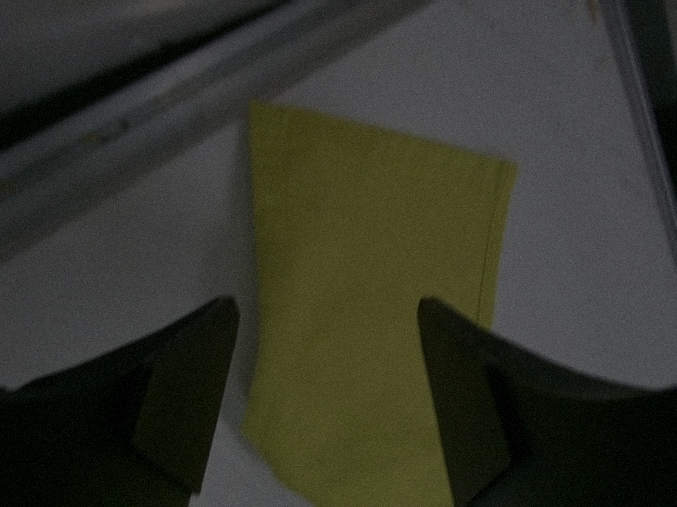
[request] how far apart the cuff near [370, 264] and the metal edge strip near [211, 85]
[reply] About 137 millimeters, straight-line.
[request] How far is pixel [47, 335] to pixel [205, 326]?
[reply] My estimate is 111 millimeters.
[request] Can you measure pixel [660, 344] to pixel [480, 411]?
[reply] About 429 millimeters, straight-line.
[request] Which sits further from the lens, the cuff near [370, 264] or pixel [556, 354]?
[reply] Looks like pixel [556, 354].
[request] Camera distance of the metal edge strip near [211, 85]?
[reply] Roughly 235 millimeters.
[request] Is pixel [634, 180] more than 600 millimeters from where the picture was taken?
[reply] no
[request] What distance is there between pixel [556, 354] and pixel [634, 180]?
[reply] Somewhere around 167 millimeters.
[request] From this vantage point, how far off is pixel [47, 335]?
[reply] 181 millimeters, roughly.
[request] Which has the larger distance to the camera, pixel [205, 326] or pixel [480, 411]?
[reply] Pixel [205, 326] is further away.
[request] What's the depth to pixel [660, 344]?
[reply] Roughly 404 millimeters.
